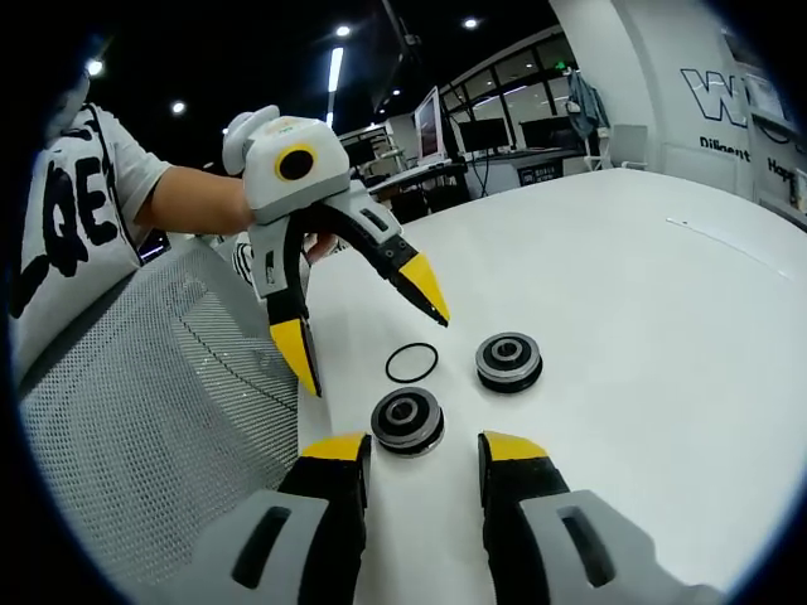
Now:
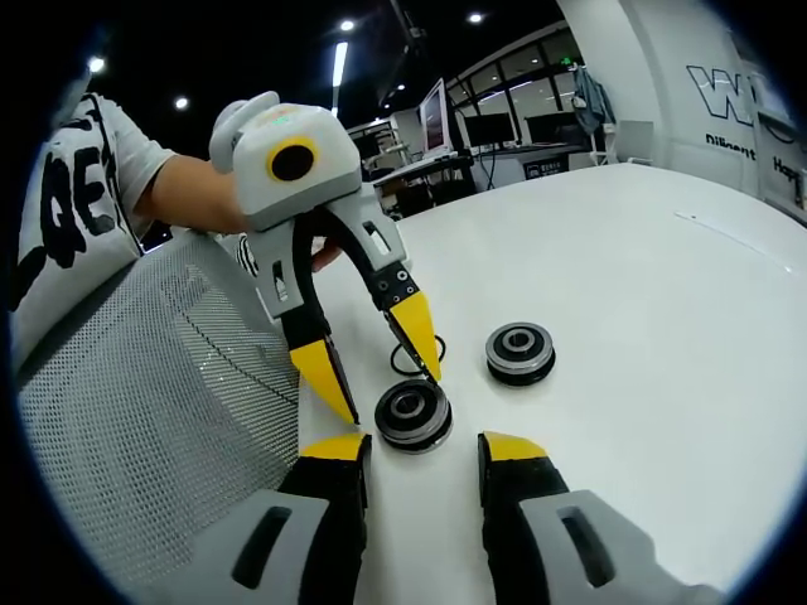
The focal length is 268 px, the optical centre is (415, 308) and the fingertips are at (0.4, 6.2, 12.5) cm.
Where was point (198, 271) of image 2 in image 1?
[195, 279]
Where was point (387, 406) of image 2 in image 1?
[383, 412]
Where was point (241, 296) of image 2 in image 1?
[237, 303]
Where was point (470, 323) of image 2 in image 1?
[463, 329]
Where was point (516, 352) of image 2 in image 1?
[505, 361]
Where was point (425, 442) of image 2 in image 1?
[419, 446]
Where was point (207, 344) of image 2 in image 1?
[208, 353]
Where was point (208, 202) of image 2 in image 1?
[209, 208]
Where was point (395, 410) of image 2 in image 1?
[390, 416]
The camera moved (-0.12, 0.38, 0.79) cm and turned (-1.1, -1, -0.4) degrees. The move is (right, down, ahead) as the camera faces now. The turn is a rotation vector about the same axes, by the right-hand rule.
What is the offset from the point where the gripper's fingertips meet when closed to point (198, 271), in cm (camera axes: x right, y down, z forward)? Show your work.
Match in image 1: (195, 279)
Lens distortion: too large to triangulate
Depth by eye ≈ 20.1 cm
Right of the camera ≈ -21.9 cm
Down from the camera ≈ -3.8 cm
From the fingertips = (right, down, depth) − fingertips = (-21.9, -3.8, 20.1) − (0.4, 6.2, 12.5) = (-22.3, -10.0, 7.6) cm
Between the fingers? no
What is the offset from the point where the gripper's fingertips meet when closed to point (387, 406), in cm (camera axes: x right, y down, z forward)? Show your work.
Match in image 1: (383, 412)
Lens distortion: small
Corrected for the turn = (383, 412) rotated by (1.1, 1, 0.4) degrees = (387, 406)
Parallax in x = 387 − 387 = 0 px, too small to triangulate
Depth by eye ≈ 14.4 cm
Right of the camera ≈ -1.6 cm
Down from the camera ≈ 5.5 cm
From the fingertips = (right, down, depth) − fingertips = (-1.6, 5.5, 14.4) − (0.4, 6.2, 12.5) = (-2.0, -0.7, 1.9) cm
Between the fingers? no
